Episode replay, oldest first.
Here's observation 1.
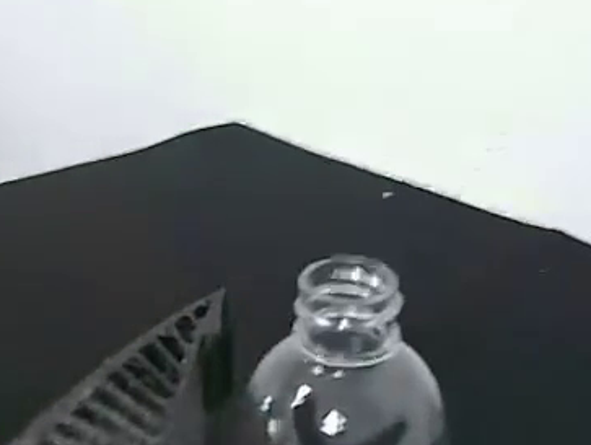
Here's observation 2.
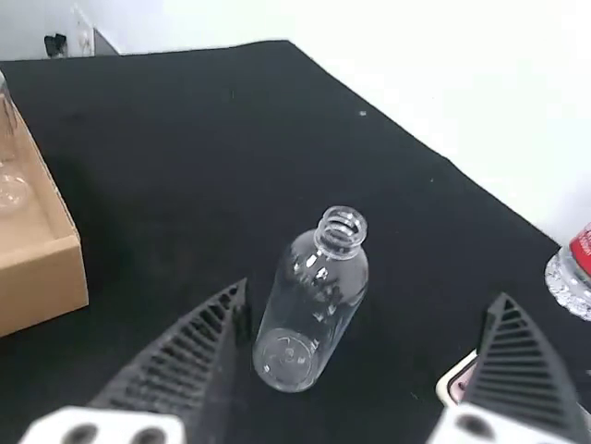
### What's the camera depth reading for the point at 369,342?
About 0.272 meters.

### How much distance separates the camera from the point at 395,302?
I'd estimate 0.296 meters.

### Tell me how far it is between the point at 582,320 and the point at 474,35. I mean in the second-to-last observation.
About 0.201 meters, straight-line.

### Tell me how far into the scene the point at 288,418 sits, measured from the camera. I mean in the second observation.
It's roughly 0.233 meters from the lens.

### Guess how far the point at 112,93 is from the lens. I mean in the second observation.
The point at 112,93 sits about 0.390 meters away.

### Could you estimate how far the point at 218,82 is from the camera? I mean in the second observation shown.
That's 0.439 meters.

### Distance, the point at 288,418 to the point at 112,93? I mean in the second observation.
Estimated: 0.321 meters.

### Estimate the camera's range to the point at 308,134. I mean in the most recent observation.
Looks like 0.412 meters.

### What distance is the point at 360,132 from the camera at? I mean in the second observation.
It's about 0.435 meters away.

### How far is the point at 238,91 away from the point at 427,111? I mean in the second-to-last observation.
Approximately 0.166 meters.

